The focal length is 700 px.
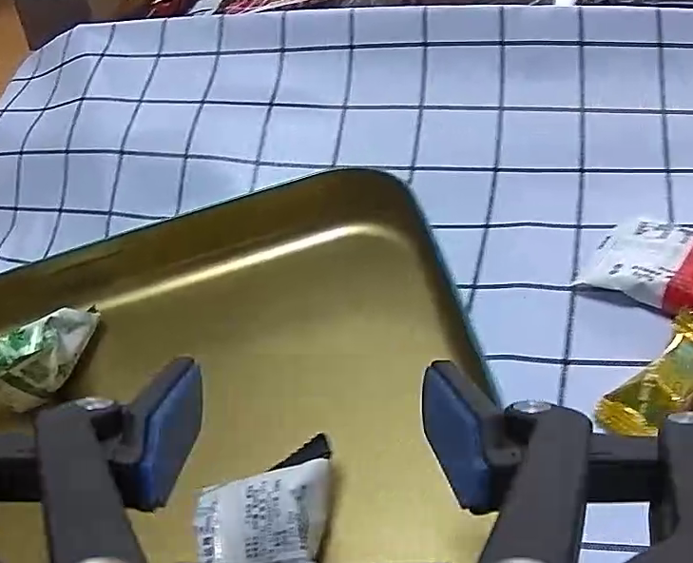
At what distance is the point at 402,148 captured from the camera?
0.353 metres

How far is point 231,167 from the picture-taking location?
1.219ft

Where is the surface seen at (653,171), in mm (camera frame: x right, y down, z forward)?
(143, -48, 305)

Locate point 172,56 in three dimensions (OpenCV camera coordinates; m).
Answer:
(-0.106, -0.136, 0.409)

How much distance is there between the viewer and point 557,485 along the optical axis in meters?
0.075

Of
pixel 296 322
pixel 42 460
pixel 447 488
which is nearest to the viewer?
pixel 42 460

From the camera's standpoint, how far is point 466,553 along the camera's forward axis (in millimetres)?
212

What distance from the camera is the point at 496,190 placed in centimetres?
32.6

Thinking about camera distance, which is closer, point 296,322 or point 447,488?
point 447,488

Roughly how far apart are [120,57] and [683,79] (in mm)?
330

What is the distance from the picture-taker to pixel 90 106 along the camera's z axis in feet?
1.317

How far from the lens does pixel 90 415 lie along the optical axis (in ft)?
0.300

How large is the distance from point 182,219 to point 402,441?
0.485 ft

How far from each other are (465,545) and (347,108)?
0.781 ft

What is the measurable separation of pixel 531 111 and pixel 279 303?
0.513 ft

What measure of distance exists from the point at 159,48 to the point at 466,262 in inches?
9.51

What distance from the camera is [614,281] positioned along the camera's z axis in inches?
10.16

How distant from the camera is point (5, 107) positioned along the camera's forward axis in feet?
1.453

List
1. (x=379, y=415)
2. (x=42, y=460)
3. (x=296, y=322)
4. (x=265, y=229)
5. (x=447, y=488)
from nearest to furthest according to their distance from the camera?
1. (x=42, y=460)
2. (x=447, y=488)
3. (x=379, y=415)
4. (x=296, y=322)
5. (x=265, y=229)

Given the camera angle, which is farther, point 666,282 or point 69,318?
point 69,318

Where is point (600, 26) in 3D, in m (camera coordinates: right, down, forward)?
(0.131, -0.127, 0.328)

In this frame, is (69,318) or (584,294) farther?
(69,318)

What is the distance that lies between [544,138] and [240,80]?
0.572ft
